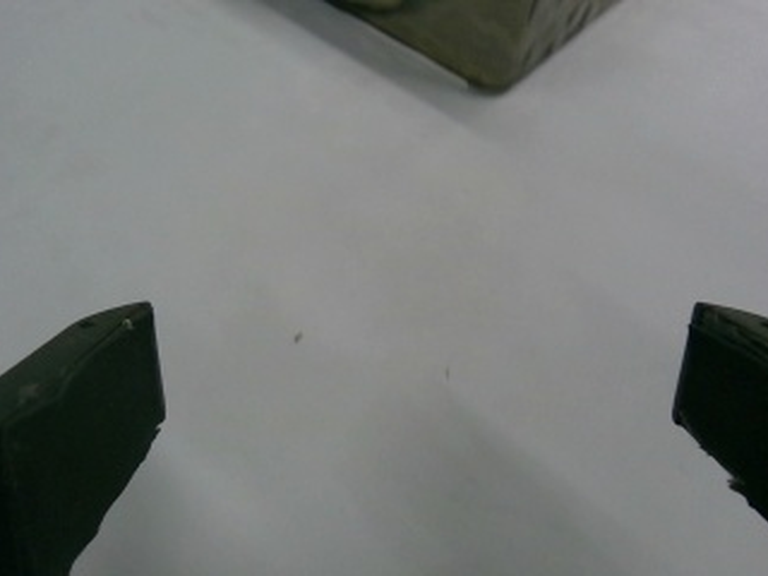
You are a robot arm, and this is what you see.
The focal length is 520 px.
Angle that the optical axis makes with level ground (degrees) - 59 deg
